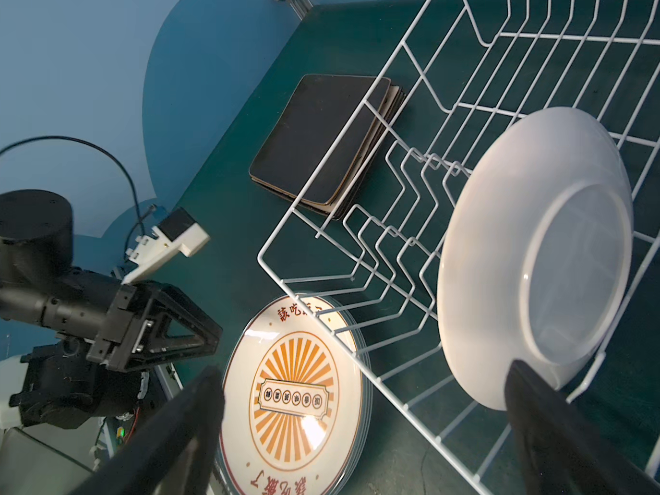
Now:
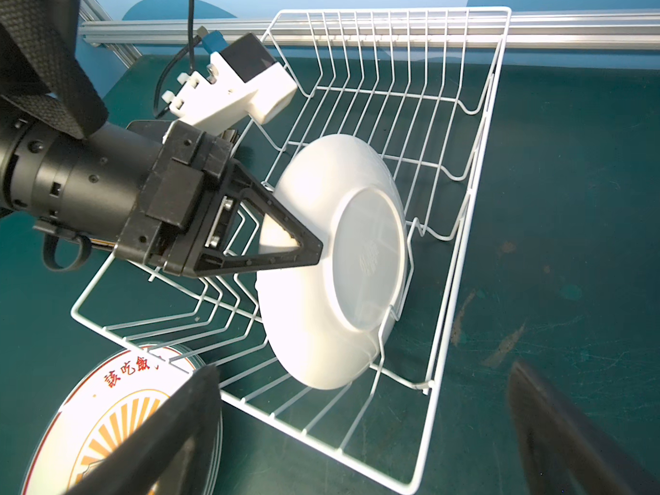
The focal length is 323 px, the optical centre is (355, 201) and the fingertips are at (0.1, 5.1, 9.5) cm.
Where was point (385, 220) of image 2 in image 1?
[598, 224]
